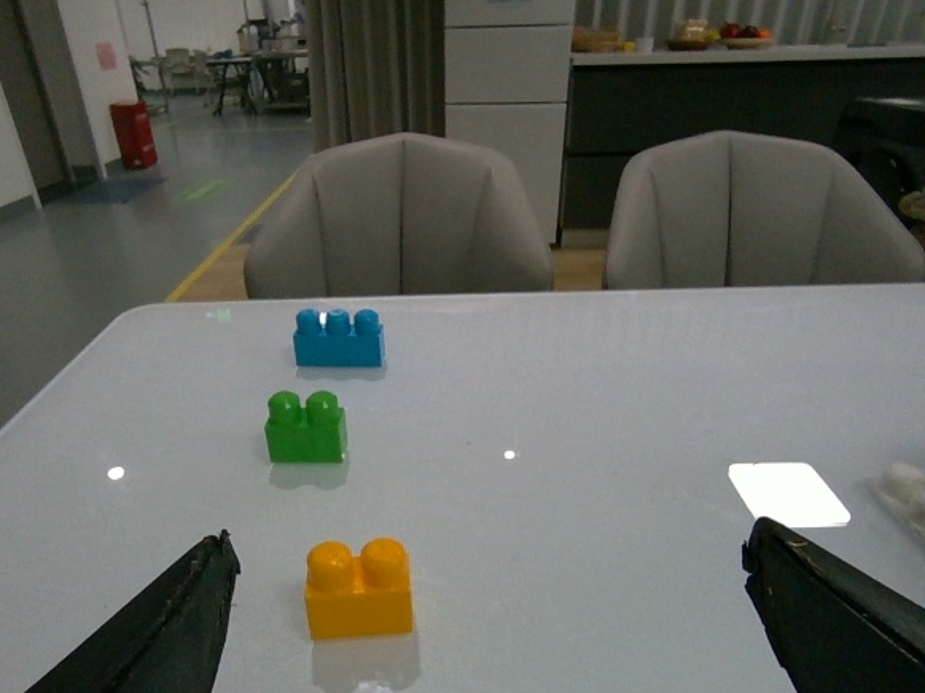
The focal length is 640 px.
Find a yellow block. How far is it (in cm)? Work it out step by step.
Position in the image: (360, 588)
Edges: (306, 592), (411, 584)
Size in pixels = √((411 − 306)² + (592 − 584)²) = 105 px
True size ≈ 6.2 cm
Distance = focal length × true size ÷ size in pixels = 640 × 6.2 ÷ 105 = 37.8 cm
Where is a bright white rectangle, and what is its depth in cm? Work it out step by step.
Position in the image: (788, 494)
Edges: (739, 495), (835, 495)
Size in pixels = 835 − 739 = 96 px
True size ≈ 7.2 cm
Distance = focal length × true size ÷ size in pixels = 640 × 7.2 ÷ 96 = 48.0 cm
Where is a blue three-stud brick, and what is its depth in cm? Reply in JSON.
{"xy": [336, 336], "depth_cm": 69.3}
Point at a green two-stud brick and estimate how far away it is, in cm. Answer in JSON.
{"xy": [306, 430], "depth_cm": 53.4}
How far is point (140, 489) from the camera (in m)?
0.532
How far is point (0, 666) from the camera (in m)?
0.385
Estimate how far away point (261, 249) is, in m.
1.005
